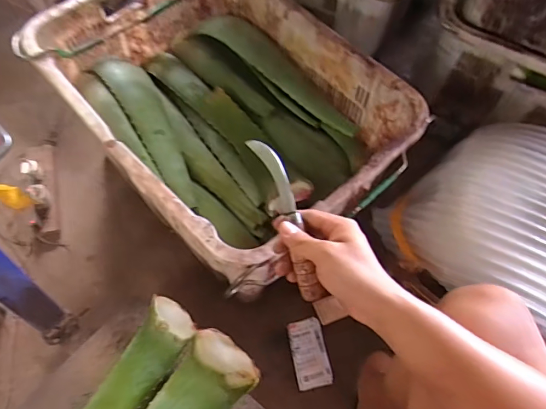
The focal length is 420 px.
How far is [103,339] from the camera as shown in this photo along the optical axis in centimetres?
78.7

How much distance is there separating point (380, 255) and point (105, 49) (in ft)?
2.573

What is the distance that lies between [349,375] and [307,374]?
0.087 m

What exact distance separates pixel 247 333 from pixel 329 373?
193 millimetres

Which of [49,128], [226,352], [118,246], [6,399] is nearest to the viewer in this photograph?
[226,352]

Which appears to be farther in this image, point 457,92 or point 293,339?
point 457,92

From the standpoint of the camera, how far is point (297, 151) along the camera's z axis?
0.872m

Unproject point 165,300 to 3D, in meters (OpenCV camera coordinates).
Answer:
(-0.201, 0.179, 0.764)

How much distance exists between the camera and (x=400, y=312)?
0.372m

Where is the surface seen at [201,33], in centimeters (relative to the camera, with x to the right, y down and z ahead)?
(-16.1, -38.1, 97.9)

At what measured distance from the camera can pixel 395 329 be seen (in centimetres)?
38.1

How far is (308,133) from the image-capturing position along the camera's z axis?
88.4 cm

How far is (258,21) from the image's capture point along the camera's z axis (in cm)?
100.3

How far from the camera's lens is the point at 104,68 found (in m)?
0.914

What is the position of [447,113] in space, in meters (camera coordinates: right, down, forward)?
(0.438, -0.226, 1.098)

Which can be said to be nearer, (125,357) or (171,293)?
(125,357)

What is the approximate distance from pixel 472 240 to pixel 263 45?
611 millimetres

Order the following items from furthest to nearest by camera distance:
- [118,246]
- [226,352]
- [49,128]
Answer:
1. [49,128]
2. [118,246]
3. [226,352]

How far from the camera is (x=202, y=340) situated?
688 millimetres

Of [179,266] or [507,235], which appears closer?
[507,235]

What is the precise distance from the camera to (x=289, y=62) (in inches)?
38.97

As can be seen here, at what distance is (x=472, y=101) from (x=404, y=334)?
32.42 inches

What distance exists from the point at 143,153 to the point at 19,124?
0.526 m
